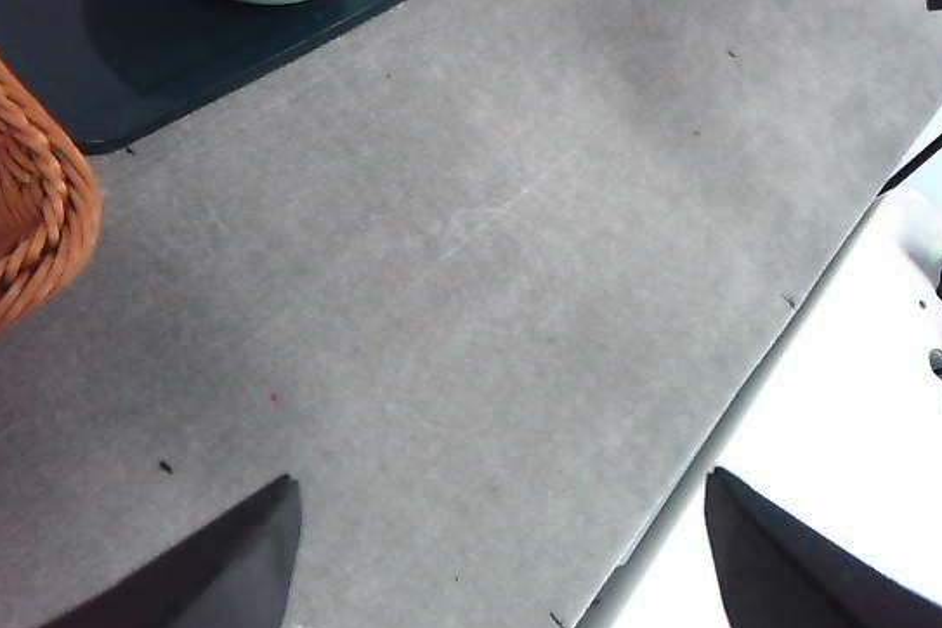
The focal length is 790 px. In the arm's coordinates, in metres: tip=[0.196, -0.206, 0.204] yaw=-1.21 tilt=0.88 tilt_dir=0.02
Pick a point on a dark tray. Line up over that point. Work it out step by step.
Dark tray: pixel (117, 44)
Spot straight below the gripper: (314, 606)
Error right in the image: about -0.101 m
Error up in the image: about 0.203 m
Image right, in the arm's axes = (cos(yaw), sin(yaw)) = (cos(-1.21), sin(-1.21)) = (0.353, -0.936)
Image up, in the arm's axes = (-sin(yaw), cos(yaw)) = (0.936, 0.353)
Move = error right * image right + error up * image up = -0.101 * (0.353, -0.936) + 0.203 * (0.936, 0.353) = (0.154, 0.166) m
Target = tip + move = (0.196, -0.206) + (0.154, 0.166) = (0.350, -0.040) m
Distance to move = sqrt(0.154^2 + 0.166^2) = 0.226 m
Lined up to begin with (within 0.02 m)? 0.226 >= 0.02, so no
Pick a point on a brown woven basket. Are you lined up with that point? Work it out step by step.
Brown woven basket: pixel (16, 186)
Spot straight below the gripper: (314, 606)
Error right in the image: about -0.108 m
Error up in the image: about 0.107 m
Image right, in the arm's axes = (cos(yaw), sin(yaw)) = (cos(-1.21), sin(-1.21)) = (0.353, -0.936)
Image up, in the arm's axes = (-sin(yaw), cos(yaw)) = (0.936, 0.353)
Move = error right * image right + error up * image up = -0.108 * (0.353, -0.936) + 0.107 * (0.936, 0.353) = (0.062, 0.139) m
Target = tip + move = (0.196, -0.206) + (0.062, 0.139) = (0.258, -0.067) m
Distance to move = sqrt(0.062^2 + 0.139^2) = 0.152 m
Lined up (within 0.02 m)? 0.152 >= 0.02, so no
